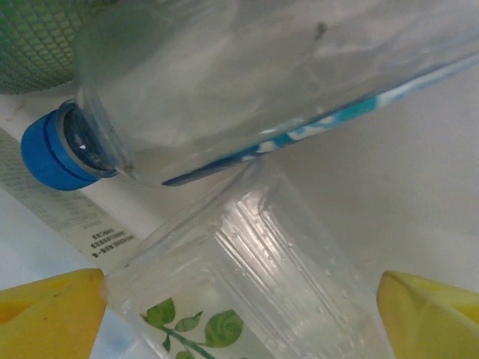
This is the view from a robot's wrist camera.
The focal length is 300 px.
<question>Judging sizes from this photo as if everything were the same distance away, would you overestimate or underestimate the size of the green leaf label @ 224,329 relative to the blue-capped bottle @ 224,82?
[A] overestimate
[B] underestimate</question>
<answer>[B] underestimate</answer>
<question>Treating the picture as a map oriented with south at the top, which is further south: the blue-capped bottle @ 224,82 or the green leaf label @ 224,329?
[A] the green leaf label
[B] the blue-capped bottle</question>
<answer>[B] the blue-capped bottle</answer>
